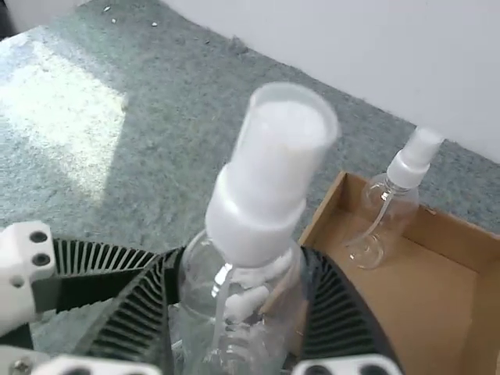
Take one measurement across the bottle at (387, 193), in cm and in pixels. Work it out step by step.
Physical size ≈ 3.8 cm
Edge pixels: (370, 181), (416, 212)
Size in the image = √((416 - 370)² + (212 - 181)²) = 55 px
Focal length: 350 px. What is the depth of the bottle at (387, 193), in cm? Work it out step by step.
Depth = focal length × physical size / size in the image = 350 × 3.8 / 55 = 24.2 cm
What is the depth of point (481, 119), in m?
0.388
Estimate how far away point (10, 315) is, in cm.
10.6
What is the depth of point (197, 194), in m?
0.356
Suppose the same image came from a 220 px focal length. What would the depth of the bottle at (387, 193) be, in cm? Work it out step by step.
Depth = focal length × physical size / size in the image = 220 × 3.8 / 55 = 15.2 cm
